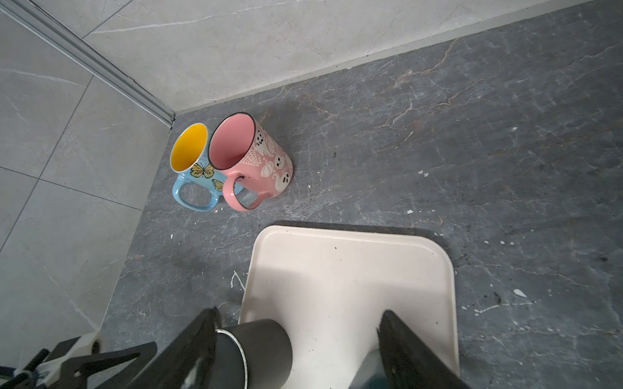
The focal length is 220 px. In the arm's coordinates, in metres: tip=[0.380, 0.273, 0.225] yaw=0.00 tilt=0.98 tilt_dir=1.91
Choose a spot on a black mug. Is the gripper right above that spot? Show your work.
Black mug: pixel (260, 339)
Where the gripper would land: (370, 308)
Error right in the image ≈ -0.119 m
Error up in the image ≈ -0.030 m
Image right, in the arm's axes = (cos(yaw), sin(yaw)) = (cos(0.00), sin(0.00)) = (1.000, 0.000)
Image up, in the arm's axes = (-sin(yaw), cos(yaw)) = (0.000, 1.000)
Move = error right * image right + error up * image up = -0.119 * (1.000, 0.000) + (-0.030) * (0.000, 1.000) = (-0.119, -0.030) m
Goal = tip + move = (0.380, 0.273) + (-0.119, -0.030) = (0.261, 0.243) m
Length of the move = sqrt((-0.119)^2 + (-0.030)^2) = 0.123 m
Lined up (within 0.02 m)? 0.123 >= 0.02, so no
